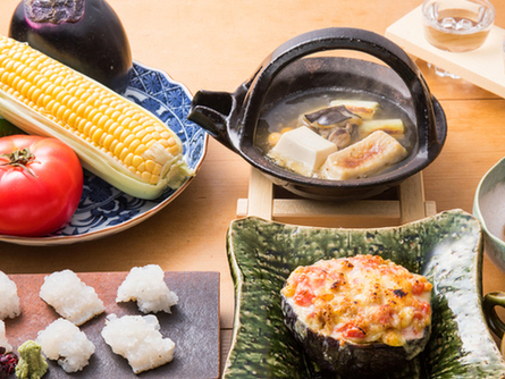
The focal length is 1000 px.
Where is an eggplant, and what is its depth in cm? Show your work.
Pixel: (353, 352)
Edges: (286, 326), (411, 368)
Span in pixels = √((411 − 286)² + (368 − 326)²) = 132 px
Real span ≈ 7.6 cm
Distance = focal length × real span ÷ span in pixels = 1000 × 7.6 ÷ 132 = 57.6 cm
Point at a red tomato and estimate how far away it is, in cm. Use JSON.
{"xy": [24, 185], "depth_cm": 66.7}
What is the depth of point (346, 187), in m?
0.664
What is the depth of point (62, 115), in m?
0.733
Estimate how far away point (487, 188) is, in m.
0.701
